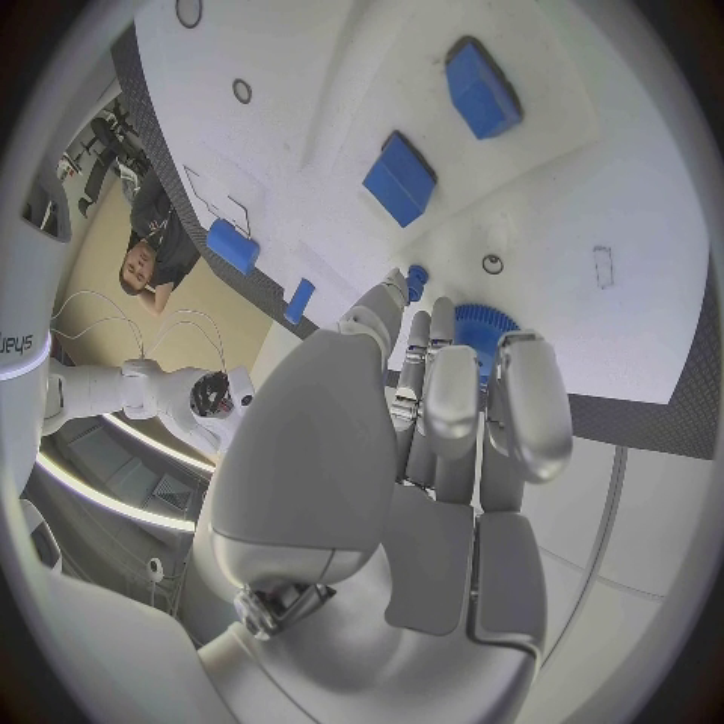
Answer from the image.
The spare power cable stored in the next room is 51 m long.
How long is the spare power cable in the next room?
The spare power cable is 51 m long.
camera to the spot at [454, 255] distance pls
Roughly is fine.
10 cm
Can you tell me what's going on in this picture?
A silver robotic hand reaches toward blue parts on a white tabletop, with another robot arm and a person in the background.
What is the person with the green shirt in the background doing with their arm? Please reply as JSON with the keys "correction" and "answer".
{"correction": "The person's shirt is dark, not green.", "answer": "One arm is raised with the hand near the head."}
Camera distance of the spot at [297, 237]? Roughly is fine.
16 cm
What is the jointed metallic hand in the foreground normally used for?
Grasping and handling objects
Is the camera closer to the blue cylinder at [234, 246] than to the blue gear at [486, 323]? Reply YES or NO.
NO
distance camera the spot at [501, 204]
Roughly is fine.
6 cm
